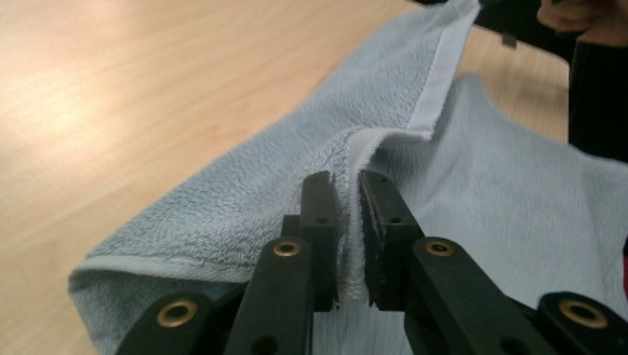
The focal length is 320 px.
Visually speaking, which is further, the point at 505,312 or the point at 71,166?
the point at 71,166

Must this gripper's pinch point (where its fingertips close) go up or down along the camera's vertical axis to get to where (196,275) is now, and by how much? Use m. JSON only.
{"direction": "down", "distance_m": 0.022}

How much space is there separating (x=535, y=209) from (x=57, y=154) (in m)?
0.327

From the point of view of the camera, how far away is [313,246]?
7.5 centimetres

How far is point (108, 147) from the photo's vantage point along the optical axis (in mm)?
214

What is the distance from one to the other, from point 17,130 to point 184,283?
194 millimetres

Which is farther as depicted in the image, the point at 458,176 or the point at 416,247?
the point at 458,176

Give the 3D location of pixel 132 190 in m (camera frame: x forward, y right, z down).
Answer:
(0.196, -0.111, 0.008)

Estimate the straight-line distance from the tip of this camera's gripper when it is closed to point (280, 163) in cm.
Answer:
5.8

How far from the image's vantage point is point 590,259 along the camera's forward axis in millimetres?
209

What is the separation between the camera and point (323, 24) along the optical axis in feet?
1.304

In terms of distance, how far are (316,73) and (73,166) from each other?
21.9 centimetres

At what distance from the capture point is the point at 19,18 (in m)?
0.292

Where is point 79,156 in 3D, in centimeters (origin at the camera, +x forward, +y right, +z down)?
(20.5, -15.1, -1.4)

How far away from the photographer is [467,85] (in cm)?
31.5

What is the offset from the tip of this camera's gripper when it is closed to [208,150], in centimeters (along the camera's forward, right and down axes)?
(11.4, -8.5, -2.7)

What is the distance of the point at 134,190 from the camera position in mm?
196

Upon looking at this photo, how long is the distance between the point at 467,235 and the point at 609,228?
118mm

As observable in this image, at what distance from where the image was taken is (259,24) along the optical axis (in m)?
0.367

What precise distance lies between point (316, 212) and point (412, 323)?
0.034 m

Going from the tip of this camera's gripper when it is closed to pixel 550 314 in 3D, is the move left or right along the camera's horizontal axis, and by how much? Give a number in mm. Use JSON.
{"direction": "right", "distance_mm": 32}

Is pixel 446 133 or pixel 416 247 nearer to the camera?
pixel 416 247

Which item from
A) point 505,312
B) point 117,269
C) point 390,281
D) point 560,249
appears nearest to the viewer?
point 505,312

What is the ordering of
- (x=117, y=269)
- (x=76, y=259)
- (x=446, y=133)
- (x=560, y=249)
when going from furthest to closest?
(x=446, y=133), (x=560, y=249), (x=76, y=259), (x=117, y=269)

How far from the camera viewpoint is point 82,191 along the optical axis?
189 mm

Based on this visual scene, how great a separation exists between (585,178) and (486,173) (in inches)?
3.48

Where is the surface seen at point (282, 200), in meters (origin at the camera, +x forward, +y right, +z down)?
(0.130, -0.013, 0.009)
